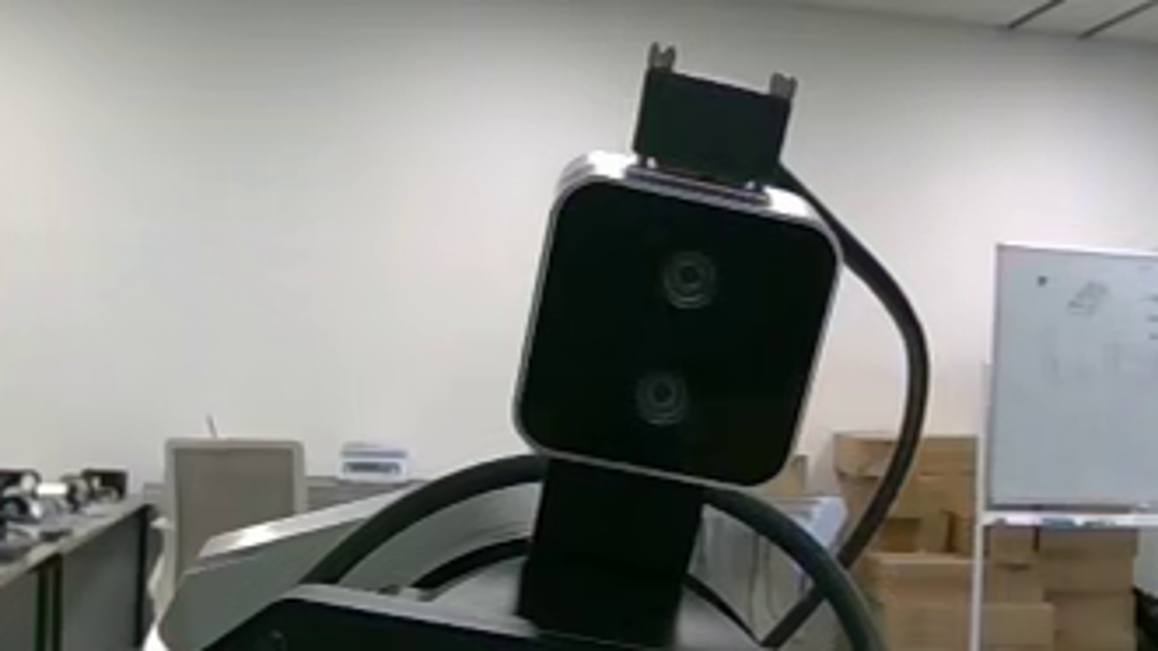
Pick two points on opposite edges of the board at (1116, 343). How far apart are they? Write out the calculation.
True size ≈ 91.4 cm
Edge pixels: (1116, 253), (1116, 509)
Apparent size = 509 - 253 = 256 px
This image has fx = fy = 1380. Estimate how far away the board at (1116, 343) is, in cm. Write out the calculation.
Depth = focal length × true size / apparent size = 1380 × 91.4 / 256 = 492.7 cm
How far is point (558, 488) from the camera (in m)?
0.22
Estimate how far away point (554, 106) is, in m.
5.53
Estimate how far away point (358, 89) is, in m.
5.33
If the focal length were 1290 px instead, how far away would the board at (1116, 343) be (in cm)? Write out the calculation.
Depth = focal length × true size / apparent size = 1290 × 91.4 / 256 = 460.6 cm
